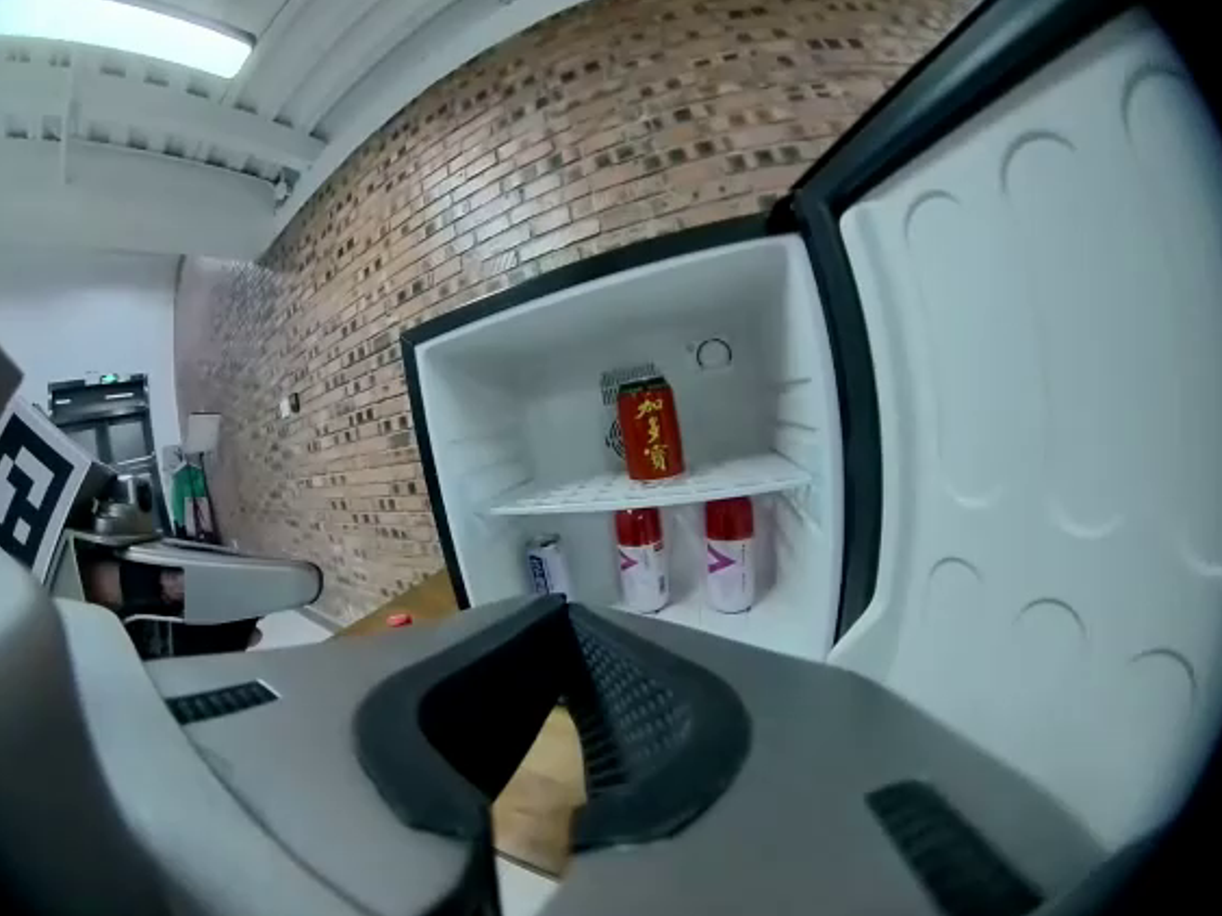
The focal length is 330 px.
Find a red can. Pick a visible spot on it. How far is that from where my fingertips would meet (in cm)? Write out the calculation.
Where the fingertips would meet: pixel (548, 591), depth ≈ 10.7 cm
Red can: pixel (647, 420), depth ≈ 33.7 cm
Ahead = object depth - fingertip depth = 33.7 - 10.7 = 23.0 cm
Right of the fingertips ≈ 9.0 cm
Down from the fingertips ≈ -7.1 cm
Total distance = √(ahead² + right² + down²) = √(23.0² + 9.0² + (-7.1)²) = 25.7 cm
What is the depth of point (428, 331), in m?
0.327
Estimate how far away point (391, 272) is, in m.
1.020
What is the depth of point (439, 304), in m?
0.955
